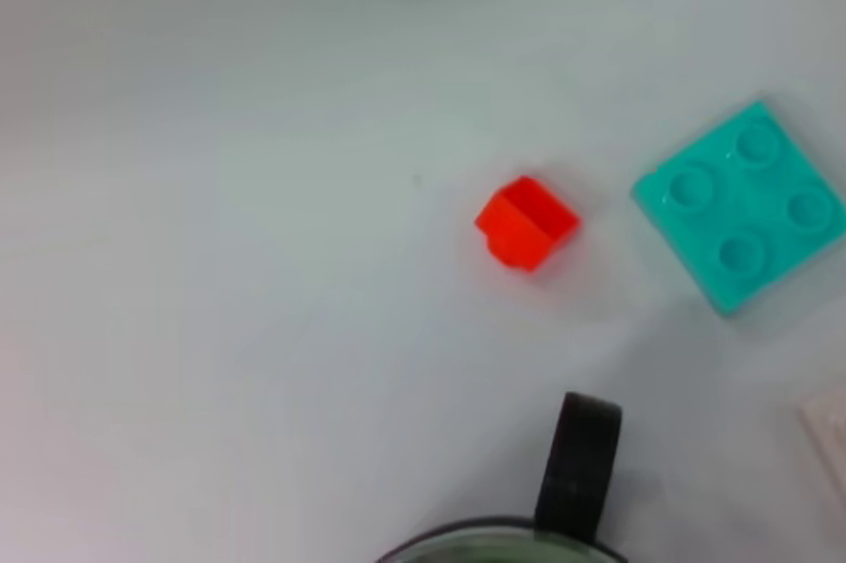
Question: How far away from the viewer does the small red plastic block seen at column 525, row 220 sit, in millimeters? Leave out the unit.
Answer: 209

Question: I'm about to grab the small red plastic block seen at column 525, row 220. How wide is it, in millimeters? Leave out the unit.
Answer: 18

